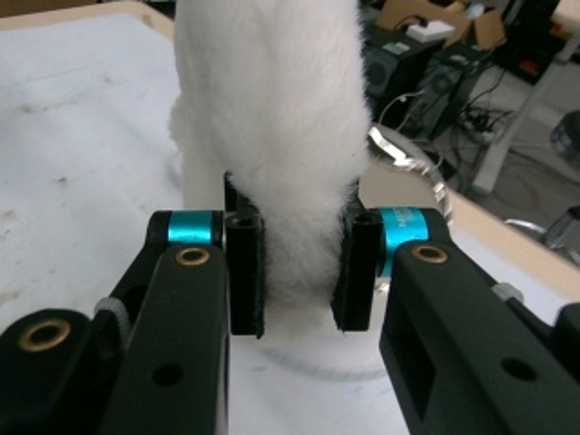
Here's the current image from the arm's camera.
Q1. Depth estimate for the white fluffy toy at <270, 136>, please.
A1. 0.09 m.

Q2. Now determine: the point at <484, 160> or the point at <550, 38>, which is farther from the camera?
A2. The point at <550, 38>.

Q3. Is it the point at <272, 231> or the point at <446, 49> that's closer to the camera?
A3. The point at <272, 231>.

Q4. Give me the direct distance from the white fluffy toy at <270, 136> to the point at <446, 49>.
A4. 1.77 m.

